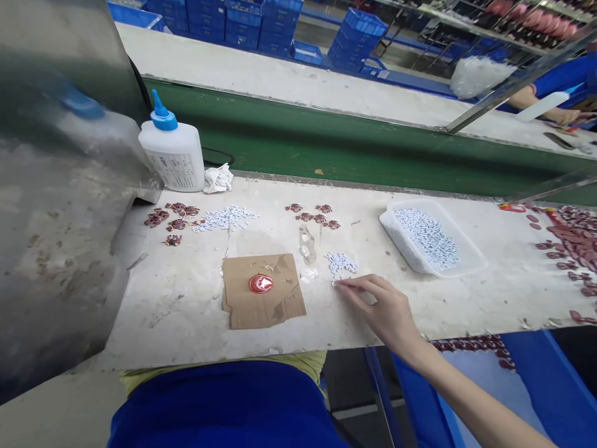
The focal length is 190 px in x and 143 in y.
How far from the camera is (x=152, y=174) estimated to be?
0.899 feet

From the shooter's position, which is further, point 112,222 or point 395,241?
point 395,241

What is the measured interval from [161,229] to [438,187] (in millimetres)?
759

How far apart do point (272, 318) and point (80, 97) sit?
1.429 ft

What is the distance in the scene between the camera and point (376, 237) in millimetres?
464

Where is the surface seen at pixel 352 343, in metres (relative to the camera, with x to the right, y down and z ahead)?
(0.083, 0.252, 0.327)

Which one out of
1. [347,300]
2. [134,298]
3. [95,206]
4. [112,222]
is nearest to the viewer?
[95,206]

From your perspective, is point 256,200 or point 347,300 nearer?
point 347,300

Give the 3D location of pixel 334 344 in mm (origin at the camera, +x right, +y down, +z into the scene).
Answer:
(54, 248, 314)

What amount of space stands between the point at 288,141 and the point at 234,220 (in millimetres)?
352

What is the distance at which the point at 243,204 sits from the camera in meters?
0.38

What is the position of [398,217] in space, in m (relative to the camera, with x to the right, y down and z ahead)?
(0.221, -0.020, 0.485)

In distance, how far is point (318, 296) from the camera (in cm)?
34.7

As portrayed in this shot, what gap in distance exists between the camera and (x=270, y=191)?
16.37 inches

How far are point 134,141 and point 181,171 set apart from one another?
0.236ft

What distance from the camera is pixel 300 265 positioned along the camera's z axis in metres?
0.36

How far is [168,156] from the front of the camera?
239mm

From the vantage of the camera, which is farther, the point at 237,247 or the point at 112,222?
the point at 237,247

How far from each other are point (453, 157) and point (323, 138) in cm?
49.3

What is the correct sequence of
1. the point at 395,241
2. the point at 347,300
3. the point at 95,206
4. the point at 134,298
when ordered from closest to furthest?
the point at 95,206
the point at 134,298
the point at 347,300
the point at 395,241

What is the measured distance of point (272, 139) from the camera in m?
0.51

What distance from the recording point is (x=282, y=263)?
0.35 meters

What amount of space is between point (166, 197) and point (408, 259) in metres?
0.51
